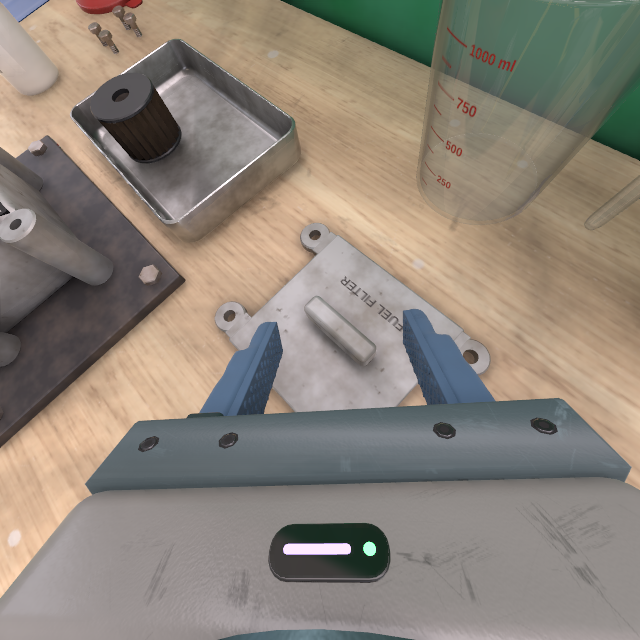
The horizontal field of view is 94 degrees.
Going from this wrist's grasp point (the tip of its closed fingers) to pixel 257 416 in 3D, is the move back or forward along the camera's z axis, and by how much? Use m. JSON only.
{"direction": "back", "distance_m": 0.086}

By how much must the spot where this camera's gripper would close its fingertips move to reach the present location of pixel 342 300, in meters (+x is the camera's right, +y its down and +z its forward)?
(0.007, -0.022, 0.069)

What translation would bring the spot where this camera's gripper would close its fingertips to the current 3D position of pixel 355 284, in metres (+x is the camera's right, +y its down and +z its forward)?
(0.017, -0.035, 0.072)

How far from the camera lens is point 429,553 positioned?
0.04 metres

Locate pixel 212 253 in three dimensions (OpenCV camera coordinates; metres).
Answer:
(-0.100, -0.062, 0.273)

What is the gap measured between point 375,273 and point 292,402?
0.389 ft

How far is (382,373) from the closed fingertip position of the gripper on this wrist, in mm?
66

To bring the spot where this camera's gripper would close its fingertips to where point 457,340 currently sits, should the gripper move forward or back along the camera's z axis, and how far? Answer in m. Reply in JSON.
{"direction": "forward", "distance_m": 0.048}

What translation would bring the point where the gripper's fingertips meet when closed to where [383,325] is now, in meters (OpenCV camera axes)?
(0.037, -0.002, 0.058)

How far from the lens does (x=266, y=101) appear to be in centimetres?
27.9

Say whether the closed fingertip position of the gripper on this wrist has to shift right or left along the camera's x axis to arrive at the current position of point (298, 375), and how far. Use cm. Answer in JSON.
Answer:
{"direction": "left", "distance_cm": 2.7}

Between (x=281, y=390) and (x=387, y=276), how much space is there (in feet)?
0.39

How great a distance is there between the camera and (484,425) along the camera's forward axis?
66mm

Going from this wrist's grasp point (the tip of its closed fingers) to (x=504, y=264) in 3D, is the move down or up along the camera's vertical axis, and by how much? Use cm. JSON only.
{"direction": "up", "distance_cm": 5.0}

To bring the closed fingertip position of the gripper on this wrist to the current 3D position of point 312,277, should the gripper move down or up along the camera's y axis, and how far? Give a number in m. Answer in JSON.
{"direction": "up", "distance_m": 0.041}

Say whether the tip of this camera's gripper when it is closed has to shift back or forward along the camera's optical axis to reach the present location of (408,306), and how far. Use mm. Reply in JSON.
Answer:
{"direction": "forward", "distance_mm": 61}

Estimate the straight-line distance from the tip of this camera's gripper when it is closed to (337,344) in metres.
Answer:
0.05

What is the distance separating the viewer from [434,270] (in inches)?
9.41

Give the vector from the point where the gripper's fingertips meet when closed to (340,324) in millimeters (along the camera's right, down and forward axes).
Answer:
(3, -3, 40)

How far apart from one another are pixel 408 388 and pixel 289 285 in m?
0.12
